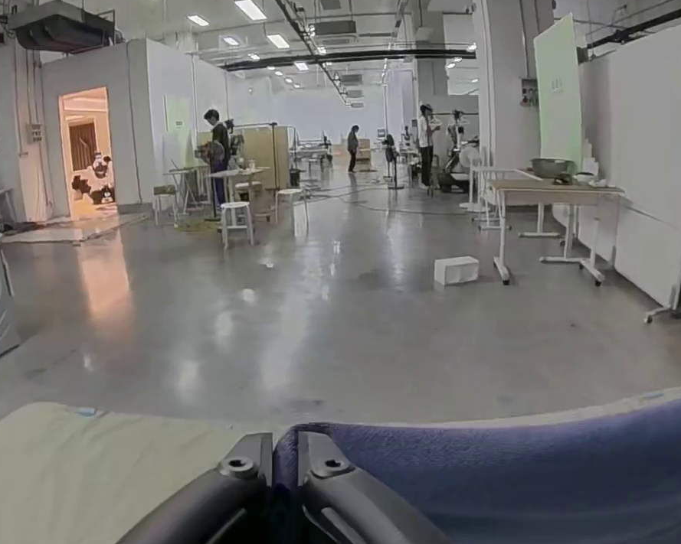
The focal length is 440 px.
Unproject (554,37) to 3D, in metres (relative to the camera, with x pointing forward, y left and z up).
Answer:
(3.424, -2.069, 2.133)

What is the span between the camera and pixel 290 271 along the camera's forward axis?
12.112 ft

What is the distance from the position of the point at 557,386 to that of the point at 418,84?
5.807 meters

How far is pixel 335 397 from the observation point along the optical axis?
1900 millimetres

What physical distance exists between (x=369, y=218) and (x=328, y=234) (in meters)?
0.874

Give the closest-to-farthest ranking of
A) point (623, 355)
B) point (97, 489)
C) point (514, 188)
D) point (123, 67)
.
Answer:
1. point (97, 489)
2. point (623, 355)
3. point (514, 188)
4. point (123, 67)

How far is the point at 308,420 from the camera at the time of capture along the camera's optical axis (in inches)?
68.19

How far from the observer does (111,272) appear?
12.402 feet

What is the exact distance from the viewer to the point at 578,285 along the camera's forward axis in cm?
304.0

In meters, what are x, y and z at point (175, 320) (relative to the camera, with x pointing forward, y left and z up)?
(2.747, 1.086, -0.331)

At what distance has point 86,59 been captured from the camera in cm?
583.6

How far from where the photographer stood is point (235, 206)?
4557mm

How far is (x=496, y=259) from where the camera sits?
347.6cm

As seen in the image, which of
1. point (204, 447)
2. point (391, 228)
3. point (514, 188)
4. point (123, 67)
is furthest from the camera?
point (123, 67)

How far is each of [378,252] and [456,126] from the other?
11.682 ft

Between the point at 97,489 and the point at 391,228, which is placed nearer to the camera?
the point at 97,489

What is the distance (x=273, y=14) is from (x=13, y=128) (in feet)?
16.038

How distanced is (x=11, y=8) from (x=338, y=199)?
626.0 cm

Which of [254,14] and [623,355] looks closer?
[623,355]

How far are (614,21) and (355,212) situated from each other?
5.074 m

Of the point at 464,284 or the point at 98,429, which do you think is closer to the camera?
the point at 98,429

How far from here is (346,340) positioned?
2.425 m

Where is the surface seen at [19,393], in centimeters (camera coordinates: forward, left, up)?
(176.3, 160.7, -65.4)
